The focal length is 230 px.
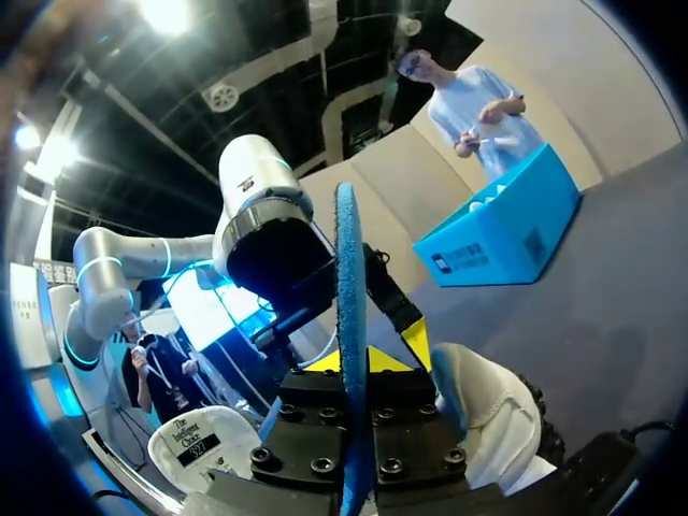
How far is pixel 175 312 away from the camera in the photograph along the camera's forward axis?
1.332 meters

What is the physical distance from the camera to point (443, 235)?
429mm

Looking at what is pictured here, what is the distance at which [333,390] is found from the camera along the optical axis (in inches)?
2.82

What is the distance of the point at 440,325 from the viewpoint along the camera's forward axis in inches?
15.87

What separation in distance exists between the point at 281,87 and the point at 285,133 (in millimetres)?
1059

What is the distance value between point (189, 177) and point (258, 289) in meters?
4.648

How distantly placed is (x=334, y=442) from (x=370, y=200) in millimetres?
2015

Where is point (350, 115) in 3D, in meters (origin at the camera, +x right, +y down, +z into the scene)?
(-0.180, -3.260, 4.186)

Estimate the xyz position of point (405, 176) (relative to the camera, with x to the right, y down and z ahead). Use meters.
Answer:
(0.446, -0.839, 2.023)

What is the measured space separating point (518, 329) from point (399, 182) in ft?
6.560

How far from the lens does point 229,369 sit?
1.946 m

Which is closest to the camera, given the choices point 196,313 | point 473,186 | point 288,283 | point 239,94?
point 288,283

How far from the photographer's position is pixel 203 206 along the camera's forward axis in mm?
3823

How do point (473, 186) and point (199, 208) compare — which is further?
point (199, 208)

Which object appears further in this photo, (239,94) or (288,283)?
(239,94)

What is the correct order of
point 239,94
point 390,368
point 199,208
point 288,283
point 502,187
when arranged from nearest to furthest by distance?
point 390,368, point 288,283, point 502,187, point 239,94, point 199,208

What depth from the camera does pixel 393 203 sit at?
1.986m

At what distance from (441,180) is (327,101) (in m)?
3.238

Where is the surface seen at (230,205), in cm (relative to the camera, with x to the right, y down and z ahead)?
(-14.3, -6.5, 21.6)

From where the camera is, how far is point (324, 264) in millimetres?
182

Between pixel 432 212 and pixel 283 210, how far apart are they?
203.3cm

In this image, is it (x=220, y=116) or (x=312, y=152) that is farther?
(x=312, y=152)

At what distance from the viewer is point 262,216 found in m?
0.132
